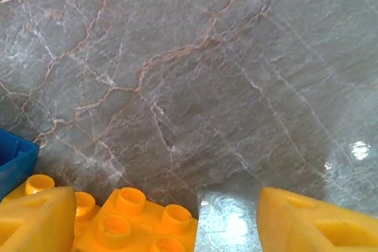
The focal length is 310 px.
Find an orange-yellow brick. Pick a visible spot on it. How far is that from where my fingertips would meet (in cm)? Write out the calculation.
Where the fingertips would meet: pixel (167, 202), depth ≈ 9.3 cm
Orange-yellow brick: pixel (135, 231), depth ≈ 9.1 cm
Ahead = object depth - fingertip depth = 9.1 - 9.3 = -0.2 cm
Right of the fingertips ≈ -0.9 cm
Down from the fingertips ≈ 0.8 cm
Straight-line distance = √(ahead² + right² + down²) = √((-0.2)² + (-0.9)² + 0.8²) = 1.2 cm
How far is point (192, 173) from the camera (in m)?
0.10
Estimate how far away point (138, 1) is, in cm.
9.8
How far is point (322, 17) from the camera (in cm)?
8.9
